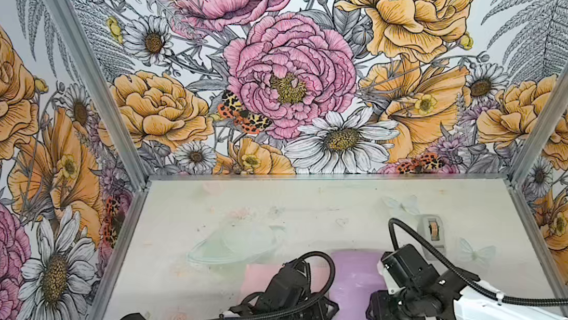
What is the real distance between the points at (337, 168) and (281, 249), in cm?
34.5
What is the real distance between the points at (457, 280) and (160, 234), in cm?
82.1
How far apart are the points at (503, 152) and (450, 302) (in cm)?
81.3
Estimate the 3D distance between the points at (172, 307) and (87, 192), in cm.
36.4
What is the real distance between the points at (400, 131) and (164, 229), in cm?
73.8
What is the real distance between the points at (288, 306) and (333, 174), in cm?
66.9
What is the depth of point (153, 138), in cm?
117.9
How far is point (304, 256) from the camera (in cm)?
81.5
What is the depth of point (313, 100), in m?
1.082
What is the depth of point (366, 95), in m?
1.071
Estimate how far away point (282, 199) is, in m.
1.215
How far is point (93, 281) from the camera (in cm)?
102.5
